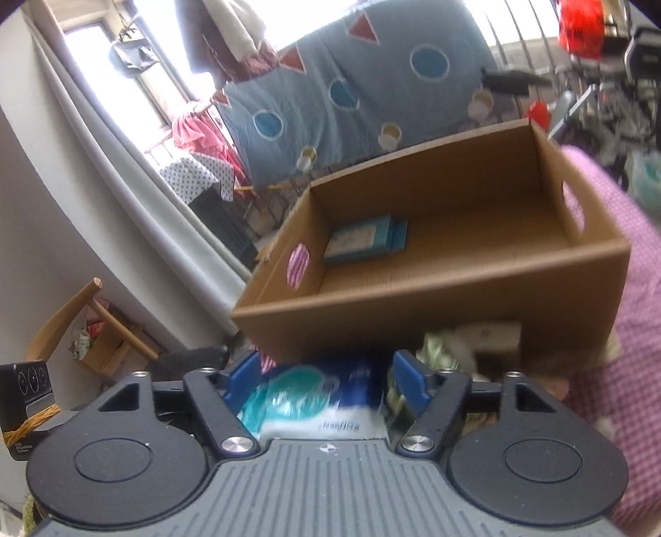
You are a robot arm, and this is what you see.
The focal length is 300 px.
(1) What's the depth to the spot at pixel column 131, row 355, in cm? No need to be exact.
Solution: Looks like 108 cm.
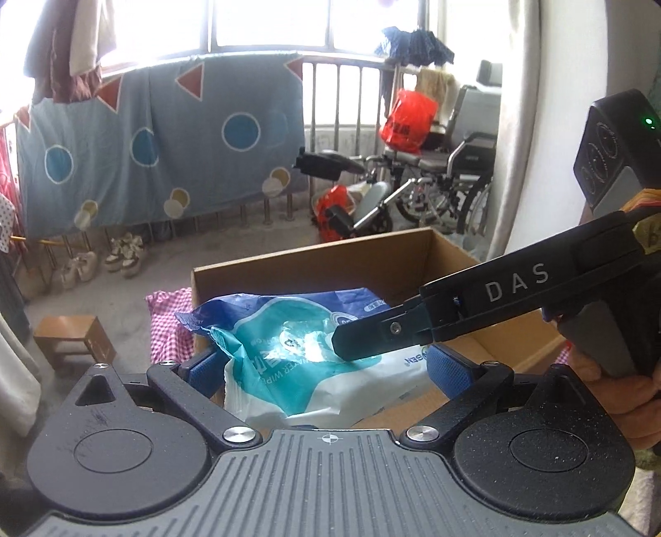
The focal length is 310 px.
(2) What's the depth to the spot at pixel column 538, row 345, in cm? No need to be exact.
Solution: Looks like 30 cm.
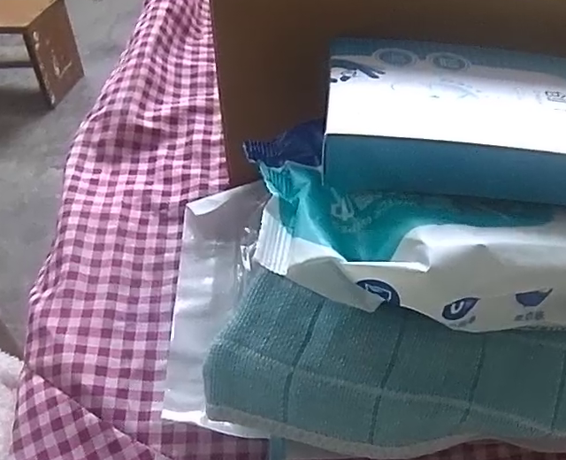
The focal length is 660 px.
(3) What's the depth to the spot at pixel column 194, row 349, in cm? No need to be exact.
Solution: Looks like 24 cm.
